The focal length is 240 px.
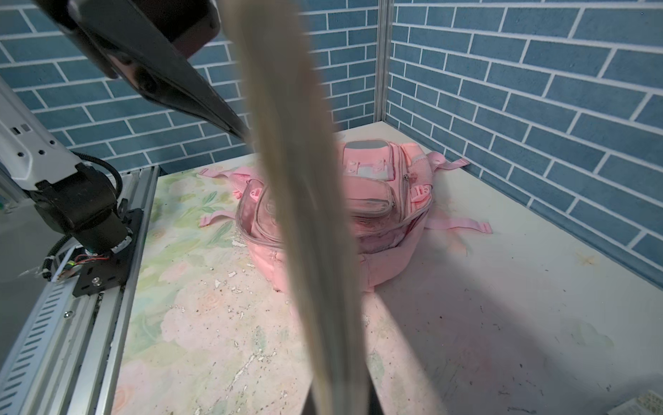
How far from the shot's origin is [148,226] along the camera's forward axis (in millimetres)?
515

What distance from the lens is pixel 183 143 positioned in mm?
707

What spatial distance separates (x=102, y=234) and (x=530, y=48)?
2.624ft

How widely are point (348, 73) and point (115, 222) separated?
2.346 ft

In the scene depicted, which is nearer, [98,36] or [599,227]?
[98,36]

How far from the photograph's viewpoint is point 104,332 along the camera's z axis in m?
0.34

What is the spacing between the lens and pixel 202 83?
11.5 cm

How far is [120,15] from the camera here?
9.9cm

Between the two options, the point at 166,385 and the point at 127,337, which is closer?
the point at 166,385

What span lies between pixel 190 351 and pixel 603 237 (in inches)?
26.55

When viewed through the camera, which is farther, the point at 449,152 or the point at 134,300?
the point at 449,152

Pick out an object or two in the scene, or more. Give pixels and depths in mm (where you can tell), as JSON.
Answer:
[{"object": "book", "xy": [305, 215]}, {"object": "bag", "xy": [390, 200], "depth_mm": 404}]

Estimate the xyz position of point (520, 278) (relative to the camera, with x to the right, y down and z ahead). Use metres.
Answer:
(0.293, 0.103, 0.361)

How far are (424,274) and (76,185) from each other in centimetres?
52.7

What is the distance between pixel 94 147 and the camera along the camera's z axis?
63.1 centimetres

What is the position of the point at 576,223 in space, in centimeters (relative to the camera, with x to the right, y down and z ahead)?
(45.6, 2.8, 43.2)

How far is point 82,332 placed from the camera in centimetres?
34.4

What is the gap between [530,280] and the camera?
1.171 feet
